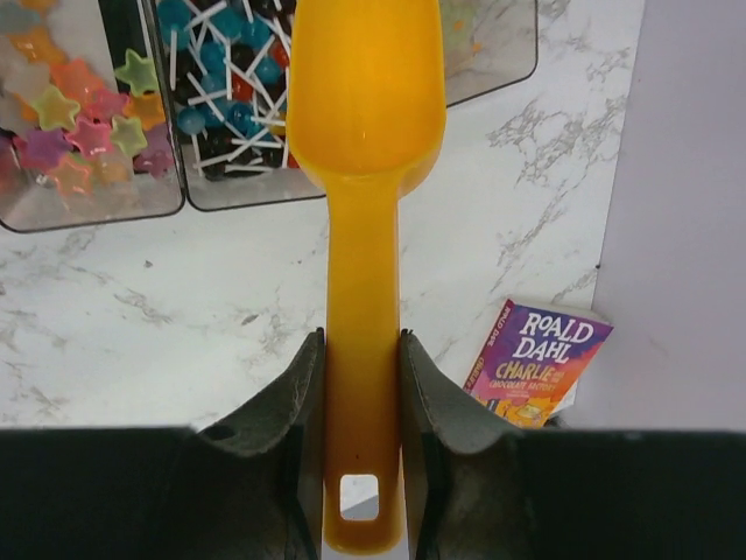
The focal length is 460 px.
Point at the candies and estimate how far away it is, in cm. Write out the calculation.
Position in the image: (71, 117)
Edge pixels: (40, 126), (68, 98)
Apparent span = √((68 - 40)² + (126 - 98)²) = 40 px
Physical span ≈ 1.9 cm
Depth = focal length · physical span / apparent span = 460 · 1.9 / 40 = 21.9 cm
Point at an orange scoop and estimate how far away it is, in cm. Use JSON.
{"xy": [364, 106], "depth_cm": 13.9}
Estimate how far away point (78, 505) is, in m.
0.031
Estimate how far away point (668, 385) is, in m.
0.430
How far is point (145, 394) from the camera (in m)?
0.333
